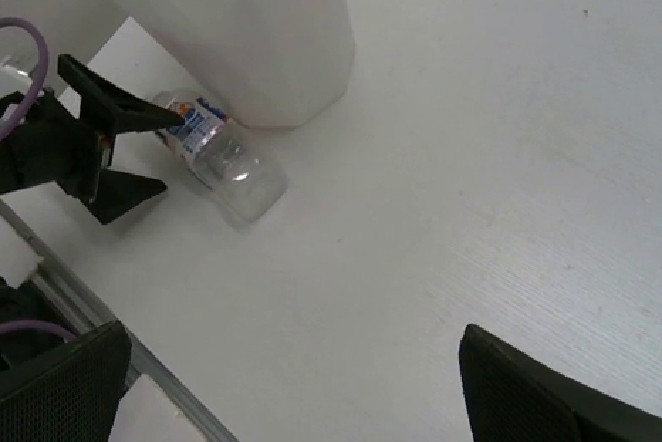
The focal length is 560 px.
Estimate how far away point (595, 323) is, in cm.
44.5
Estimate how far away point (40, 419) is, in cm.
10.2
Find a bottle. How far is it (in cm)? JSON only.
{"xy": [209, 141], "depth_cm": 55.8}
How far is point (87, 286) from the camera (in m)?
0.609
